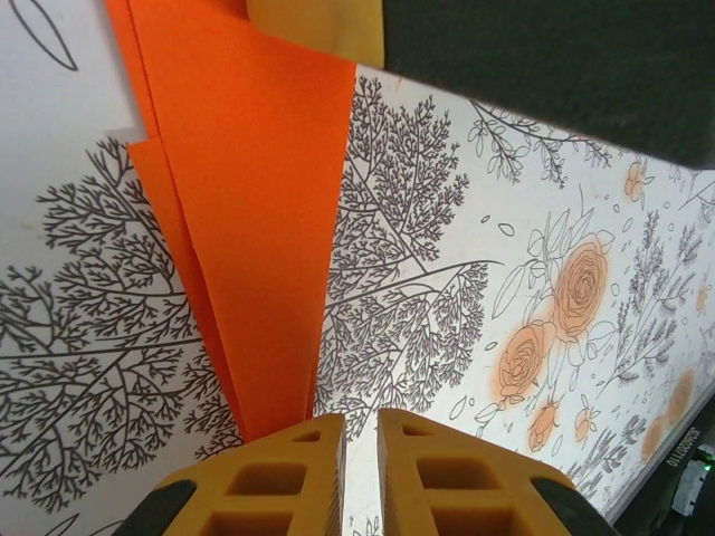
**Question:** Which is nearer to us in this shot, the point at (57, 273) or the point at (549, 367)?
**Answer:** The point at (57, 273).

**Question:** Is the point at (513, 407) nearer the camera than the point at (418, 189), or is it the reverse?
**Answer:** The point at (418, 189).

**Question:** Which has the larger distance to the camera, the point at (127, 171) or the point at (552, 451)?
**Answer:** The point at (552, 451).

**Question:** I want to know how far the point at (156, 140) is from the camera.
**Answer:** 0.071 m.

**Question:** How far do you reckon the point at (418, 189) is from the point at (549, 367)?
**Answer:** 0.101 m.

